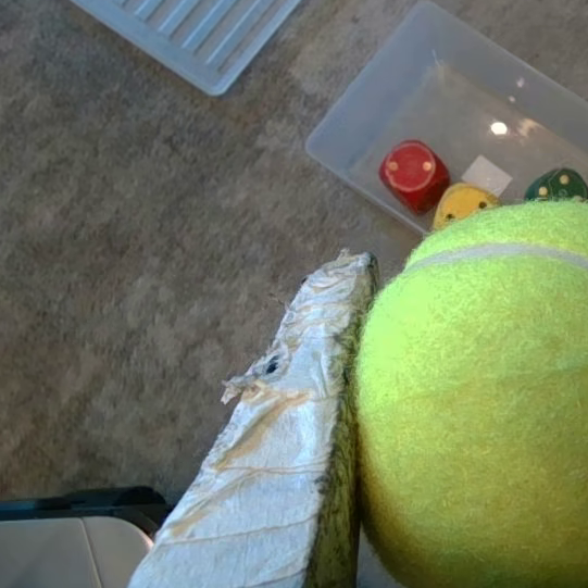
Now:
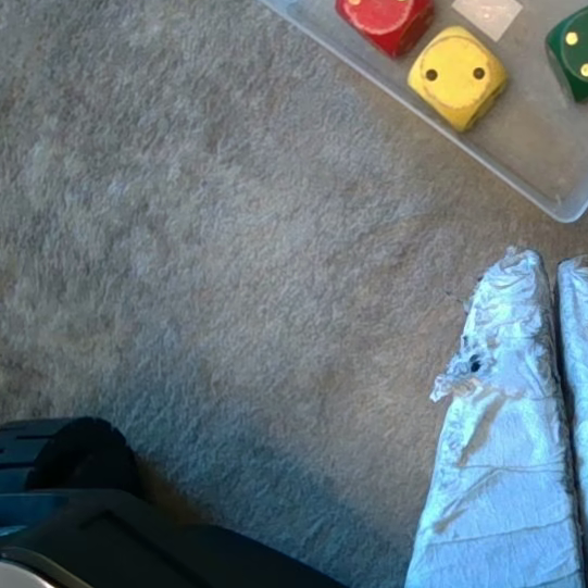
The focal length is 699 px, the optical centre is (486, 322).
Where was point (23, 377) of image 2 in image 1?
[94, 465]
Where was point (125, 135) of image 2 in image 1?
[209, 270]
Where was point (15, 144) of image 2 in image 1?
[123, 277]
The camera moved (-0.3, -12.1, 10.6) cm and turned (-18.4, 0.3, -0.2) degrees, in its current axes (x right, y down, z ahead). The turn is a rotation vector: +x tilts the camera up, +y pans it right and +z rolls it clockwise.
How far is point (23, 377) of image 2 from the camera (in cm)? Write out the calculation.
Same point in image 1: (94, 465)
Lens distortion: small
Corrected for the turn = (94, 465) rotated by (18.4, -0.3, 0.2) degrees = (94, 237)
Shift in y = 237 - 377 = -140 px
Pixels from centre = 237 - 322 = -85 px
Depth = (focal length × move down - pixels from centre × move ahead) / shift = (699 × (-12.1) - (-85) × 10.6) / (-140) = (-8457.9 - (-901)) / (-140) = -7556.9 / (-140) = 54.0 cm
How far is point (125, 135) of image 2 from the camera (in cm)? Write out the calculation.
Same point in image 1: (209, 270)
Lens distortion: small
Corrected for the turn = (209, 270) rotated by (18.4, -0.3, 0.2) degrees = (183, 29)
Shift in y = 29 - 135 = -106 px
Pixels from centre = 29 - 322 = -293 px
Depth = (focal length × move down - pixels from centre × move ahead) / shift = (699 × (-12.1) - (-293) × 10.6) / (-106) = (-8457.9 - (-3105.8)) / (-106) = -5352.1 / (-106) = 50.5 cm
